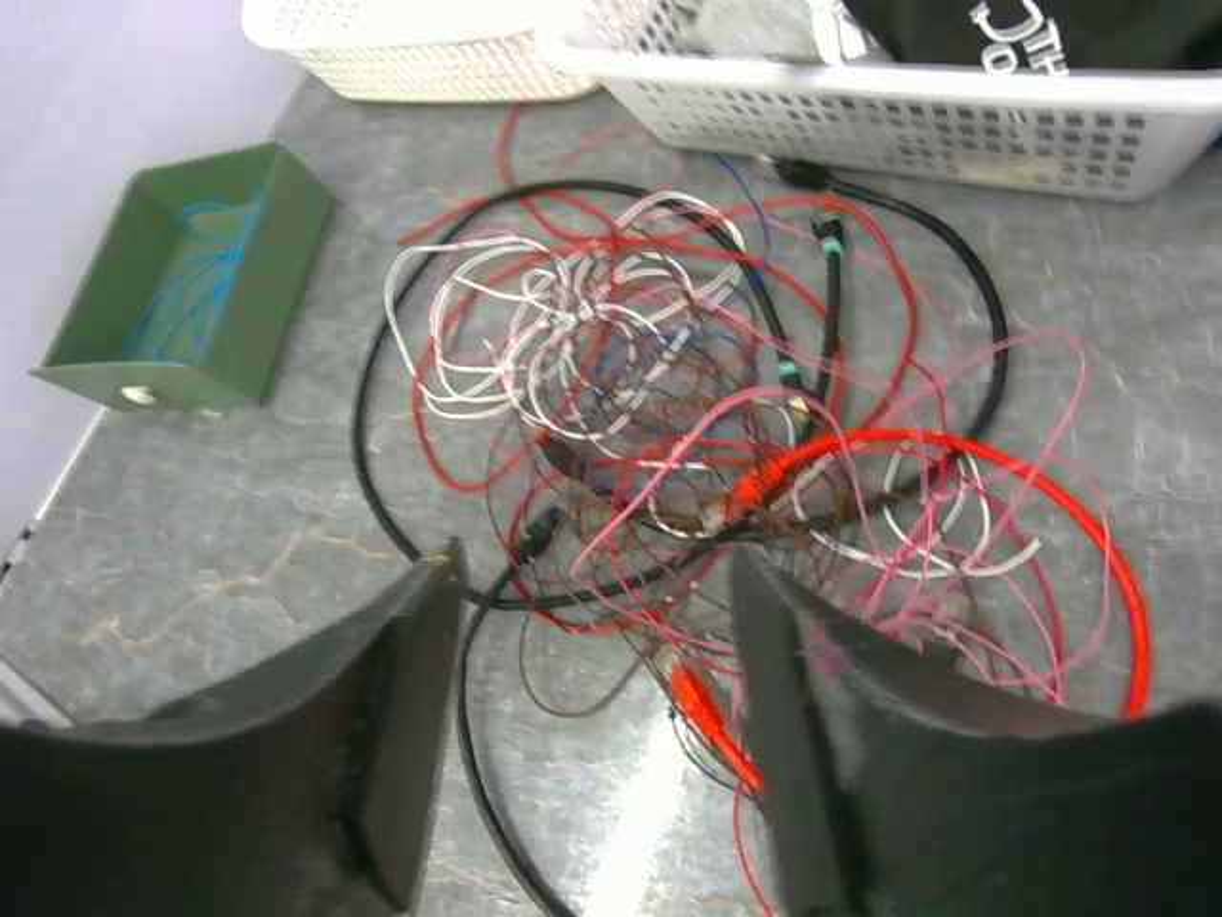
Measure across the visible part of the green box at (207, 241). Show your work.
True size ~ 21.5 cm
Opposite edges: (138, 404), (247, 147)
Size in the image = sqrt((247 - 138)**2 + (404 - 147)**2) = 279 px
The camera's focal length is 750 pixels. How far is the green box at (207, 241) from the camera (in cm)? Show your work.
Distance from the camera = focal length * true size / size in the image = 750 * 21.5 / 279 = 57.8 cm
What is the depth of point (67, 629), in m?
0.536
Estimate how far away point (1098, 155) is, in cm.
31.7
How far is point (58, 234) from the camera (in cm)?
62.9
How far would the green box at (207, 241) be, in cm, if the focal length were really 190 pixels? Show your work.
Distance from the camera = focal length * true size / size in the image = 190 * 21.5 / 279 = 14.6 cm
